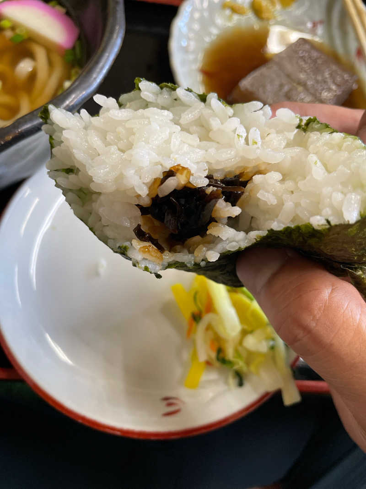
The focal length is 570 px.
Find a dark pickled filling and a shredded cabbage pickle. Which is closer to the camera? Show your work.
Dark pickled filling: pixel (192, 206), depth: about 15.5 cm
Shredded cabbage pickle: pixel (233, 337), depth: about 24.5 cm
Compare the depths: 15.5 < 24.5
Closer: dark pickled filling
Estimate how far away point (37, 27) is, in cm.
24.0
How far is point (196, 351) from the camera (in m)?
0.24
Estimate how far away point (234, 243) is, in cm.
15.5
